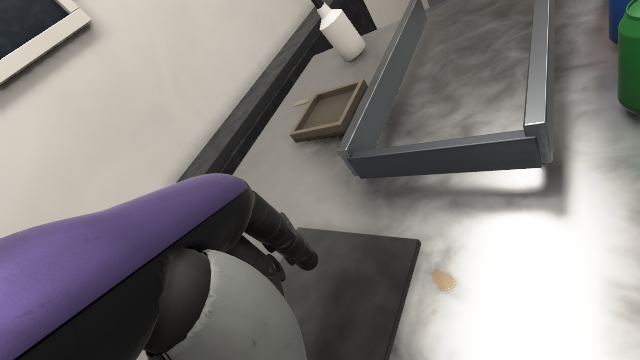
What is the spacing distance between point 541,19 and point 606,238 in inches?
10.44

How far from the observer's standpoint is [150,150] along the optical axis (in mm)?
827

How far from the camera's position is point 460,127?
0.449 m

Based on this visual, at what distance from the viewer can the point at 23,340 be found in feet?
0.223

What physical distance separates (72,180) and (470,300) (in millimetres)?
814

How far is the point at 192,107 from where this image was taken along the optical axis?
0.921m

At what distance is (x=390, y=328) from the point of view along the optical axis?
30.9cm

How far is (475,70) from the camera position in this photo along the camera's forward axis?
0.515m

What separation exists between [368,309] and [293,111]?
59.4cm

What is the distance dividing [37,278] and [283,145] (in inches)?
25.79

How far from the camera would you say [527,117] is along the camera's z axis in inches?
11.51

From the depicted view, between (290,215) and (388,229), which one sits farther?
(290,215)

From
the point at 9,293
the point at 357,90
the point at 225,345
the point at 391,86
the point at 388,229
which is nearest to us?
the point at 9,293

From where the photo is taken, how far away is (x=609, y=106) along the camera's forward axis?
1.132 ft

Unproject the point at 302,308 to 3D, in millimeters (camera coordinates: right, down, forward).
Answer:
(-22, 158, 383)

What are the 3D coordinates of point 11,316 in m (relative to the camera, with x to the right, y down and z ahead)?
(-0.068, 0.030, 0.069)

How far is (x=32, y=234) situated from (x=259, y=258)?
6.98 inches

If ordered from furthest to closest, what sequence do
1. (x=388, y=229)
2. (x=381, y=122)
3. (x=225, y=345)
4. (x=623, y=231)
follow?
(x=381, y=122) → (x=388, y=229) → (x=623, y=231) → (x=225, y=345)

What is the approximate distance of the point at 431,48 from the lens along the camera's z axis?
64.0 cm

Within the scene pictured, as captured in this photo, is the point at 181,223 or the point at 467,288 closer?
the point at 181,223

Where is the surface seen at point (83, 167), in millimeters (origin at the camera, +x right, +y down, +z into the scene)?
(-542, -29, 716)

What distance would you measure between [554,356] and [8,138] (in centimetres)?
91.8

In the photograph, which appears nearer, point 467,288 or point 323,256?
point 467,288
